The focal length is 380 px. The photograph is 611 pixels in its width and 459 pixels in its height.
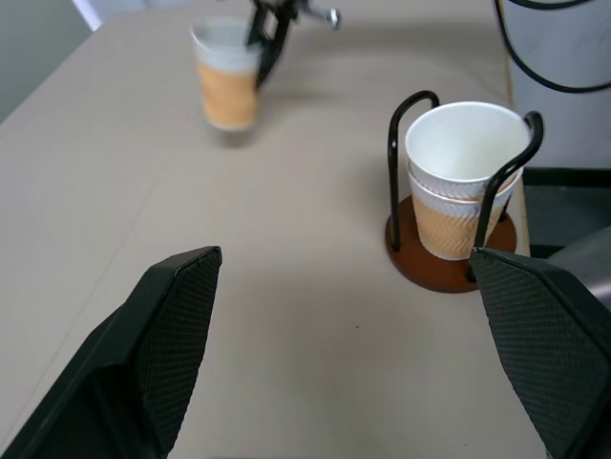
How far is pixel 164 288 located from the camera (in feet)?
0.233

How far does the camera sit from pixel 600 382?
60mm

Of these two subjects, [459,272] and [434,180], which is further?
[459,272]

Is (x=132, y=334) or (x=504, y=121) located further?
(x=504, y=121)

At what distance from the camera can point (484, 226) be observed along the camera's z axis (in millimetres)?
236

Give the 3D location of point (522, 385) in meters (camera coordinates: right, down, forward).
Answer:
(0.047, 0.033, 0.080)

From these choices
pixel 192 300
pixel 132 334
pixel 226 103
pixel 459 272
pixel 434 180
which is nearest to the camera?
pixel 132 334

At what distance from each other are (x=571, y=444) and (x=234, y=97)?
381mm

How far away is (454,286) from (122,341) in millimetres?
271

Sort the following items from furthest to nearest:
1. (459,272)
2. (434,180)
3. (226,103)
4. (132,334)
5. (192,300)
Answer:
(226,103) > (459,272) > (434,180) > (192,300) > (132,334)

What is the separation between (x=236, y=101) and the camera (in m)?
0.386

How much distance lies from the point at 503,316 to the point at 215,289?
72 mm

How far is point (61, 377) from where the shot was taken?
58 mm

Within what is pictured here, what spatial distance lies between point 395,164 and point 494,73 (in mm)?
268

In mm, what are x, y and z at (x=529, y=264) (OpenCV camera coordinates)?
(48, 7, 80)

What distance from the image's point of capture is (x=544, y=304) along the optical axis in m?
0.072

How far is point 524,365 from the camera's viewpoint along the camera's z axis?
79mm

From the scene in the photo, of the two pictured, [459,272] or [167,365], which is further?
[459,272]

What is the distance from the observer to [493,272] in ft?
0.306

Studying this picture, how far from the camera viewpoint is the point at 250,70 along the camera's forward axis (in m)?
0.367

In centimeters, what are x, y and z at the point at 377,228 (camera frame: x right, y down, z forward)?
(6.5, -0.3, 34.4)

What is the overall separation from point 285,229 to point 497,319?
0.284m

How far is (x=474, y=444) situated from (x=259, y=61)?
1.191 ft
